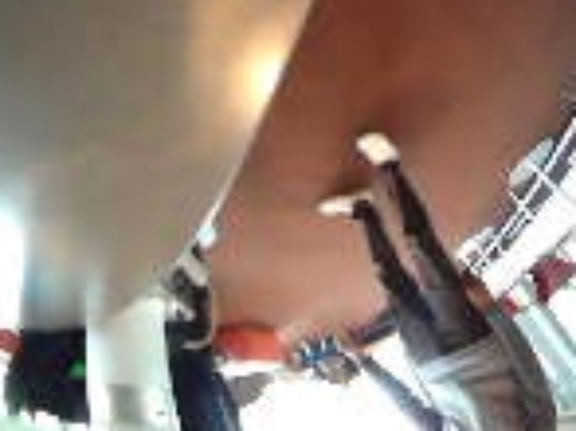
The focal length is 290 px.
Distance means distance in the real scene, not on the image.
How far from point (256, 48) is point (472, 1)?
1.240 metres

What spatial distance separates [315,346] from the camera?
3.949 m

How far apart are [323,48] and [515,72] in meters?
1.187

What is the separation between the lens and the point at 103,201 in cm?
10.4

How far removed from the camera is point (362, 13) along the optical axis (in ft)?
2.474

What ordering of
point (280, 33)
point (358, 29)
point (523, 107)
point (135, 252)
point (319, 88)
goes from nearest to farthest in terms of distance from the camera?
1. point (280, 33)
2. point (135, 252)
3. point (358, 29)
4. point (319, 88)
5. point (523, 107)

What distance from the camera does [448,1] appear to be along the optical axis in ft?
2.483

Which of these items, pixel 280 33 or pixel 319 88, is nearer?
pixel 280 33

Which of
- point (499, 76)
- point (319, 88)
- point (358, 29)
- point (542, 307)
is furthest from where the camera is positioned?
point (542, 307)

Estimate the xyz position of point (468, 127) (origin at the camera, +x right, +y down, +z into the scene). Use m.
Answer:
(1.022, -0.426, 1.435)

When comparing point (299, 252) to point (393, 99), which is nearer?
point (393, 99)

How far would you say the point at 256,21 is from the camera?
0.059 m

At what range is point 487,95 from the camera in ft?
4.144

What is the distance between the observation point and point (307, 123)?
3.644 ft

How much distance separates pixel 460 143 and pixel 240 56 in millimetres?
1827

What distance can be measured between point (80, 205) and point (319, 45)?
915mm

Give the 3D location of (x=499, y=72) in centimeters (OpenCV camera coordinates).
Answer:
(109.0, -63.6, 113.5)

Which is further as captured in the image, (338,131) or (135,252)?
(338,131)

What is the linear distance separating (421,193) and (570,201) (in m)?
1.652

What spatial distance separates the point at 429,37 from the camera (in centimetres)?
87.6

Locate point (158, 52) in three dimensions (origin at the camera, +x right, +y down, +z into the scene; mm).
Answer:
(-33, -36, 61)

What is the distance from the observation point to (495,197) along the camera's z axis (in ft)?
8.376

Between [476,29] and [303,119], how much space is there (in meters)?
0.842
